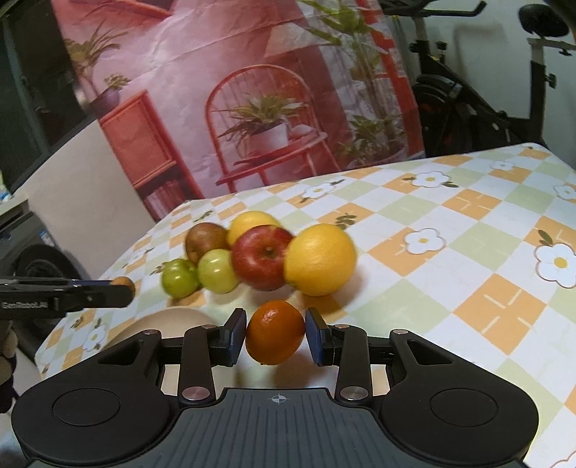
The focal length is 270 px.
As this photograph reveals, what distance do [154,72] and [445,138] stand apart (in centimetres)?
126.1

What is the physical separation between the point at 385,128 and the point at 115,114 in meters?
1.07

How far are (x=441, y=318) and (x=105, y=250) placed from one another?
4.755ft

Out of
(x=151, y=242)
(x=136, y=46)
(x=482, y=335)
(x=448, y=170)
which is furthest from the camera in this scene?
(x=136, y=46)

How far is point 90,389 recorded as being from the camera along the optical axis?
4.8 cm

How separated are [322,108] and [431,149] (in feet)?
2.10

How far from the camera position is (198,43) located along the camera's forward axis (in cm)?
69.8

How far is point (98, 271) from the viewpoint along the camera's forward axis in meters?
1.23

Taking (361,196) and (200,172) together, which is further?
(200,172)

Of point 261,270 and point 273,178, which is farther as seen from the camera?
point 273,178

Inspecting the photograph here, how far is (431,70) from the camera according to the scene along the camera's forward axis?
2.795 ft

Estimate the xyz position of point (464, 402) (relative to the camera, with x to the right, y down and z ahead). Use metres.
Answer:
(0.046, 0.036, 0.045)

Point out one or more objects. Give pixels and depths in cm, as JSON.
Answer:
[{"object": "small orange tangerine", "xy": [275, 331], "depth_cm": 13.1}]

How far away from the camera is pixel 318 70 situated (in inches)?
33.32

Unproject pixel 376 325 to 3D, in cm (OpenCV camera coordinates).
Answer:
(7.2, 5.3, 17.8)

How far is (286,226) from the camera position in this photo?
36.5cm

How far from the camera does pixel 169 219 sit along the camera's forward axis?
2.142 ft

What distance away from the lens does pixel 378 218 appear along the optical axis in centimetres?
29.1
